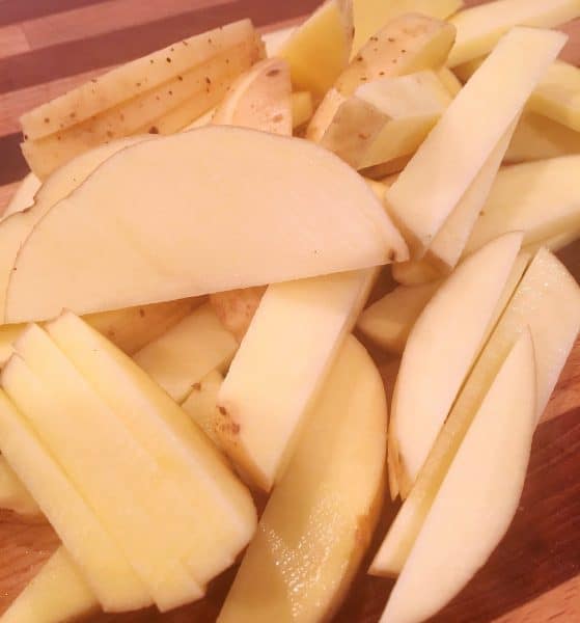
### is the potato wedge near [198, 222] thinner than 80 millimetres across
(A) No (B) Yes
B

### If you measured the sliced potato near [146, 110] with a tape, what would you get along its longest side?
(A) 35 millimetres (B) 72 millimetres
B

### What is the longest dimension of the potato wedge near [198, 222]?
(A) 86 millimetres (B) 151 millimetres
A

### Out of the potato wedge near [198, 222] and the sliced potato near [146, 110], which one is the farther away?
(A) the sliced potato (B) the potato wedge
A

